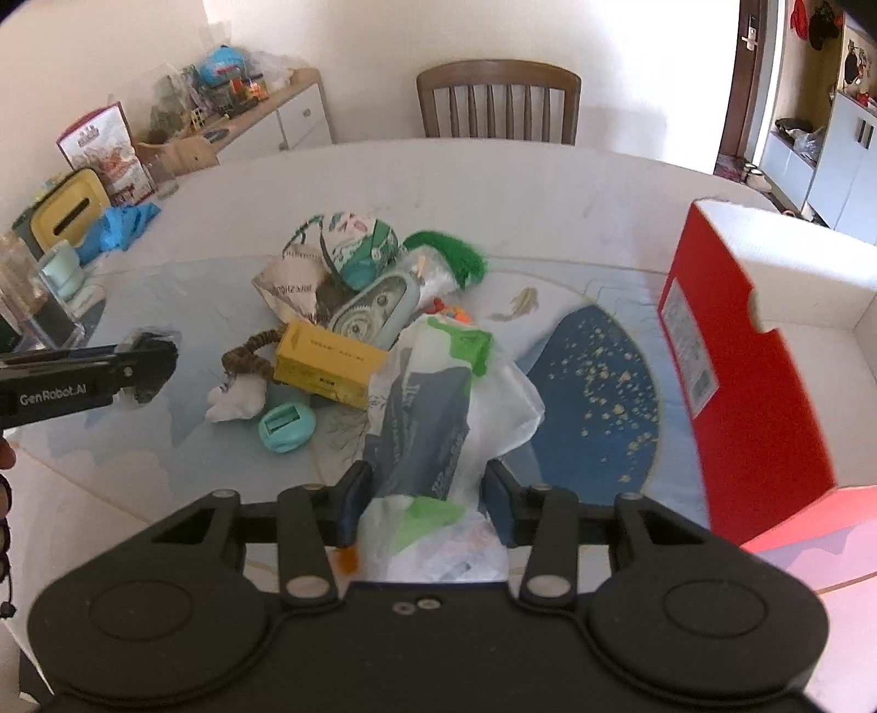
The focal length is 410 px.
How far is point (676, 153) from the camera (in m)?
0.997
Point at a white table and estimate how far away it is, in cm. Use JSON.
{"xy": [493, 181], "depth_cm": 44.7}
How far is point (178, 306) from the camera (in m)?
0.372
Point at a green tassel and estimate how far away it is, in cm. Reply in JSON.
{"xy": [450, 254], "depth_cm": 31.9}
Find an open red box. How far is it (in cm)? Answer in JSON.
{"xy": [751, 351], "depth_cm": 16.6}
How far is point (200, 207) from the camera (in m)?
0.525
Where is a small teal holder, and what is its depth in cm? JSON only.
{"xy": [285, 425], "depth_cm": 24.8}
